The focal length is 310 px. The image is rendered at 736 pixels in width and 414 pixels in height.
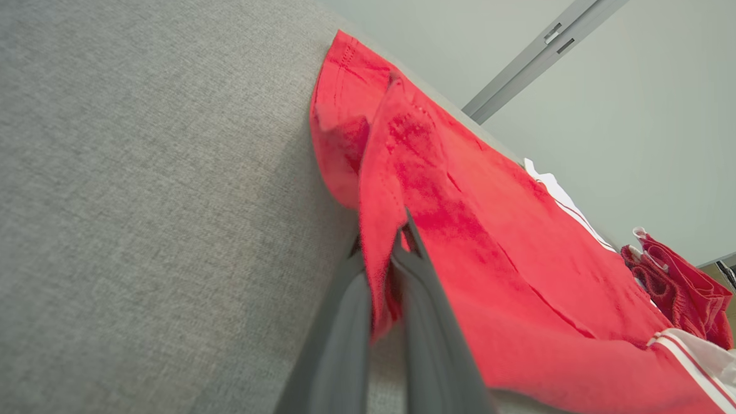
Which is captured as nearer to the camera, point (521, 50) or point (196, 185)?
point (196, 185)

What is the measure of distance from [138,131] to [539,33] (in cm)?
63.3

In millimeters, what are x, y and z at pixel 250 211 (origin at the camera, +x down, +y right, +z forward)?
(2, -50, 131)

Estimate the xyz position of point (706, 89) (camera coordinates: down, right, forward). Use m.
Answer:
(-0.228, 0.661, 0.534)

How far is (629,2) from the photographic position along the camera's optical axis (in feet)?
1.53

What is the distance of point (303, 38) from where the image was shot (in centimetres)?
22.5

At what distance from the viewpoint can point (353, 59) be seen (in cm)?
23.6

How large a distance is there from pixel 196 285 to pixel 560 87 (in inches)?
27.73

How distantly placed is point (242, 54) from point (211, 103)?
0.05 meters

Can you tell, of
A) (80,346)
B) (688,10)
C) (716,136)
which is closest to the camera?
(80,346)

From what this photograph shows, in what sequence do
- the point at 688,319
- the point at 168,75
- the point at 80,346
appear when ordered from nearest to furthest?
the point at 80,346 → the point at 168,75 → the point at 688,319

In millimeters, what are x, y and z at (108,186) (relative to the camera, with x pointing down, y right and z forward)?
(-7, -91, 106)

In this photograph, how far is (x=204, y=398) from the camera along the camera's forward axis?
0.312 ft

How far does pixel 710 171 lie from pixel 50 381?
3.478 feet

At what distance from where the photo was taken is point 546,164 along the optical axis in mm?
714

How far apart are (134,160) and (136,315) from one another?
5.7 cm

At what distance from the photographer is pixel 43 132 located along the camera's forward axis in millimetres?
101

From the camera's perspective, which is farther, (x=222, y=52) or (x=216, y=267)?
(x=222, y=52)

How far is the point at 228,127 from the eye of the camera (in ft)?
0.47

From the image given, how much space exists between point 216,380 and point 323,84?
16.8cm

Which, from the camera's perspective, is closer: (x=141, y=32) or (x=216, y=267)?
(x=216, y=267)

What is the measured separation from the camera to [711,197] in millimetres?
696

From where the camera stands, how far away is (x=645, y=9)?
467 millimetres
